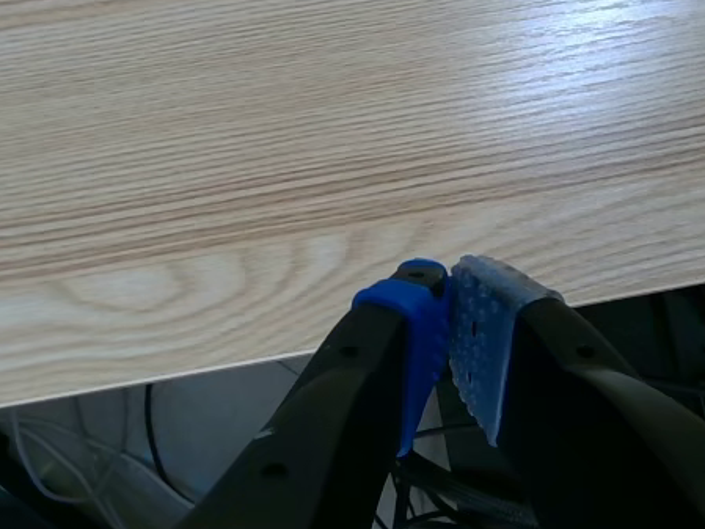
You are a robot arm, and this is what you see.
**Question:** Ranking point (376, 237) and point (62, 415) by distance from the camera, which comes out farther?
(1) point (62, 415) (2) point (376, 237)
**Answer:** (1) point (62, 415)

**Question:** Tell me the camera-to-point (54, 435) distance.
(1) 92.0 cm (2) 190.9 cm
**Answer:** (1) 92.0 cm

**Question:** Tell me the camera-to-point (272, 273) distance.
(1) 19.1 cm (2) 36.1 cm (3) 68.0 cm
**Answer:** (1) 19.1 cm

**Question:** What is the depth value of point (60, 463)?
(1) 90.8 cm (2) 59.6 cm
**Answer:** (1) 90.8 cm

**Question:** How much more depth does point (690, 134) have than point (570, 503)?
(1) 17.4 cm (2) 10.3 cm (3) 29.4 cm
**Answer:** (2) 10.3 cm

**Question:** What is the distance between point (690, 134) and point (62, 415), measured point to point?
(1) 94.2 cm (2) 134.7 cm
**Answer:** (1) 94.2 cm

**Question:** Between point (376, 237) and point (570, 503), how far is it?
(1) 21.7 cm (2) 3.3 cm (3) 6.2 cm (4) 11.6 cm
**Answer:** (4) 11.6 cm

